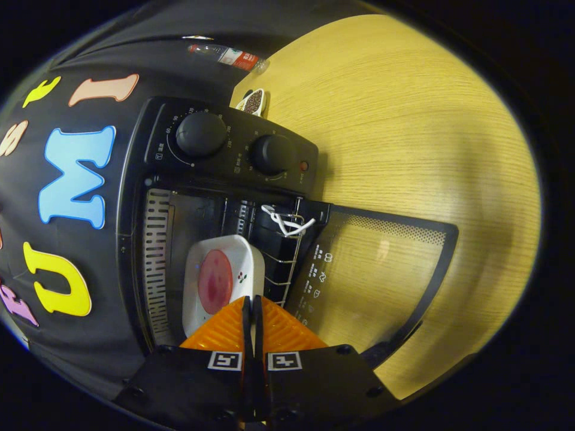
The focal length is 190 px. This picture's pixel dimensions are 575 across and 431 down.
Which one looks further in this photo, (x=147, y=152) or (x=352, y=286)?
(x=352, y=286)

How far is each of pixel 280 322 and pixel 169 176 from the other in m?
0.128

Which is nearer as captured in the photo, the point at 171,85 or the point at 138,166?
the point at 138,166

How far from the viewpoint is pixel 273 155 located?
137 millimetres

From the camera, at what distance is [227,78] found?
48.3 cm

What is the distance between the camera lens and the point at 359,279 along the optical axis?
0.139m

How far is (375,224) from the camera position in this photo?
140 mm

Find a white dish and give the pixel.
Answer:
[242, 260]

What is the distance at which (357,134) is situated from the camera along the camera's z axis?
161 millimetres

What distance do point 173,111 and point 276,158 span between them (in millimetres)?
86

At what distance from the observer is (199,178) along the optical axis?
0.387 ft

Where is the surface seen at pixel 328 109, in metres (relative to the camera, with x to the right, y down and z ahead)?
(0.053, -0.140, 0.189)

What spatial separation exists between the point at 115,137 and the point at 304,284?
0.635 m

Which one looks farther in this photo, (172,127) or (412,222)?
(412,222)

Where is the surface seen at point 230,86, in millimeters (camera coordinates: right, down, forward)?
(-179, -543, 523)

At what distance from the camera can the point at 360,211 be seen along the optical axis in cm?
15.2

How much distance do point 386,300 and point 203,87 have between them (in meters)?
0.782

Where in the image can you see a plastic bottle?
(227, 54)

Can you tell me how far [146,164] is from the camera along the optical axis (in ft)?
0.302

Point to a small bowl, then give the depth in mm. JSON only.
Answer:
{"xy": [254, 102], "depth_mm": 316}

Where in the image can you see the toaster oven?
(223,198)

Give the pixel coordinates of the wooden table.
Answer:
(408, 120)
